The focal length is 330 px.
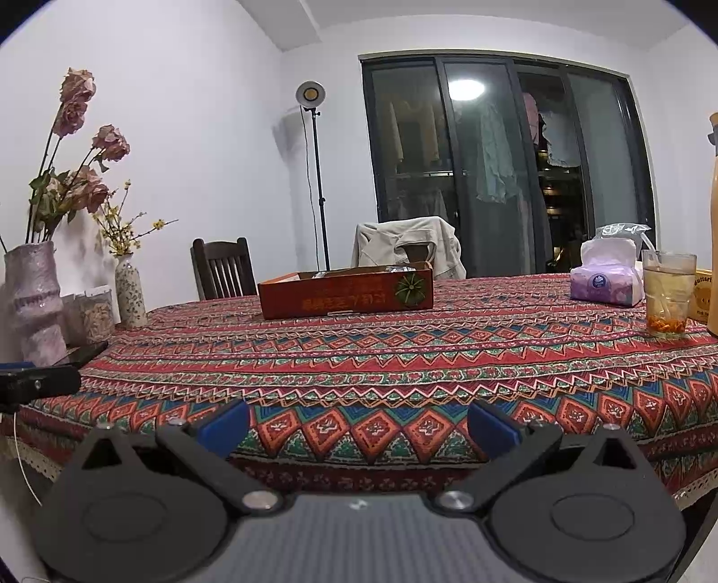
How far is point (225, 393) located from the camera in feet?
0.96

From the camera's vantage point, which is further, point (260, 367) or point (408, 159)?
point (408, 159)

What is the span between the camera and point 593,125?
178.3 cm

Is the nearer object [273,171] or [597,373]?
[597,373]

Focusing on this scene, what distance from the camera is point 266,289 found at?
1.995 ft

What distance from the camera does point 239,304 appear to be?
34.08 inches

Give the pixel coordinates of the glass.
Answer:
(667,294)

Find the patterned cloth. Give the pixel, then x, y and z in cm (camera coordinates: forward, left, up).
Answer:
(404,359), at (34.0, -4.5, -3.6)

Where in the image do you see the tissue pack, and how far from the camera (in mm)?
(604, 280), 467 mm

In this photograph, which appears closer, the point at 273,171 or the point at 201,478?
the point at 201,478

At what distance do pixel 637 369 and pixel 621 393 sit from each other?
0.198ft

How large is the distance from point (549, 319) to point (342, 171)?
2.03m

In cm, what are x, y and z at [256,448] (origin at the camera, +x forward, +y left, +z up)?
(21.5, 7.3, -8.7)

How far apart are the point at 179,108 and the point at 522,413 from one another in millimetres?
1431

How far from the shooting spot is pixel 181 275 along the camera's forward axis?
1.07m

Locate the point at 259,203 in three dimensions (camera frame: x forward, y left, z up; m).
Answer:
(1.722, 0.564, 0.676)

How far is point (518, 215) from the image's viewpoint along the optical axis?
2168 millimetres

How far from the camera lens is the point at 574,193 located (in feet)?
8.08

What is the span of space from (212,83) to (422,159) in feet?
5.00

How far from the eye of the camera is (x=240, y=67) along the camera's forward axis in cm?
137.2
